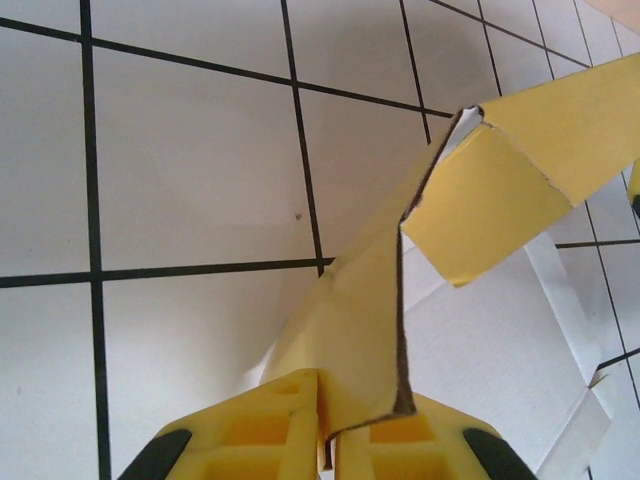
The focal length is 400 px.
farther from lens, point (23, 236) or point (219, 100) = Point (219, 100)
farther from lens, point (310, 224) or point (611, 233) = Point (611, 233)
farther from lens, point (596, 270) or point (376, 199) = Point (596, 270)
depth to point (197, 61) = 19.0cm
point (23, 236) to point (197, 61) dist = 11.0cm
